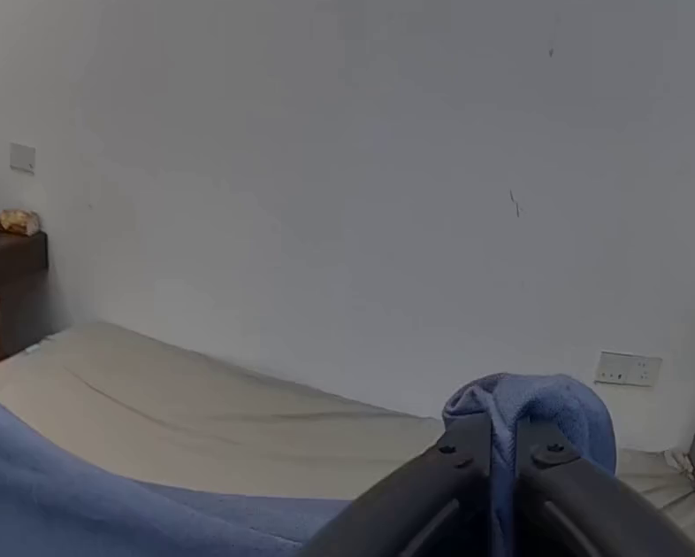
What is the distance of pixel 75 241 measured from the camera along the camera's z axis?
1697 mm

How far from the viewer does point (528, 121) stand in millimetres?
1127

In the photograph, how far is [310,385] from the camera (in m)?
1.509

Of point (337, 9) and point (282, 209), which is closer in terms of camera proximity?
point (337, 9)

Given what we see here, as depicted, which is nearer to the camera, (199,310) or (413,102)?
(413,102)

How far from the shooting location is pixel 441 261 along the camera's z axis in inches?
50.68

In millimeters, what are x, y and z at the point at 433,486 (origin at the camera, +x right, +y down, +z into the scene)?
(13, 37, 84)

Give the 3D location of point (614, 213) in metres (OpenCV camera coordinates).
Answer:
(0.658, -0.154, 1.113)

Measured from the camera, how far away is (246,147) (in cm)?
138.6

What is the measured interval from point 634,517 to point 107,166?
177.6 cm

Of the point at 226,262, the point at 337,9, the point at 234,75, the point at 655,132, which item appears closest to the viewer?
the point at 655,132

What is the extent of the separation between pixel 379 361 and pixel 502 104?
2.535ft

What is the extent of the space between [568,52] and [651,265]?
23.28 inches

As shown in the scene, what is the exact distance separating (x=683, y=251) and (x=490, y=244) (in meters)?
0.514

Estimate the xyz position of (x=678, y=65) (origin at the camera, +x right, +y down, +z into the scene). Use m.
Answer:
(0.793, -0.525, 0.962)

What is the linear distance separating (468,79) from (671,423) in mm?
1126

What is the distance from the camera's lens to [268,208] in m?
1.407

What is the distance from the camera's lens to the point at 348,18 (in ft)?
3.957

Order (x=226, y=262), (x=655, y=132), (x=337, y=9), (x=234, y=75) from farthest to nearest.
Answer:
1. (x=226, y=262)
2. (x=234, y=75)
3. (x=337, y=9)
4. (x=655, y=132)

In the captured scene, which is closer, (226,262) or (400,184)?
(400,184)

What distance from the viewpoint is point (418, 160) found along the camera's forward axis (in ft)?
4.069

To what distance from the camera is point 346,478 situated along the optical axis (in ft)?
3.763

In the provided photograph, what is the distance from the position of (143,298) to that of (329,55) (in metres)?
0.983
